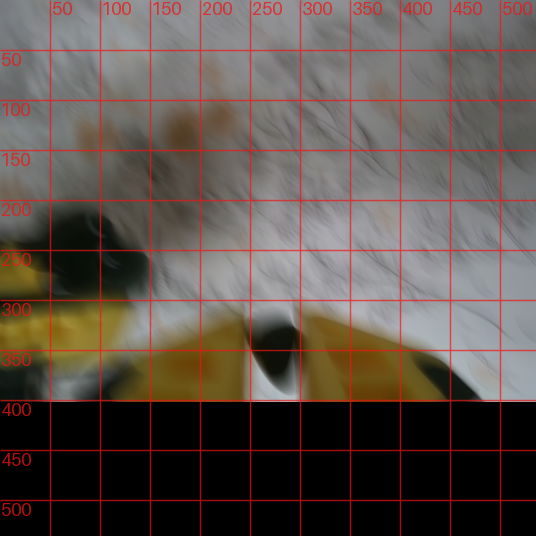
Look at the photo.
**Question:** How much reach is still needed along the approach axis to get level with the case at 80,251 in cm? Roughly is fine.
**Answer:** 5 cm or so.

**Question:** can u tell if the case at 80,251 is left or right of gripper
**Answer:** Going by the photo, left.

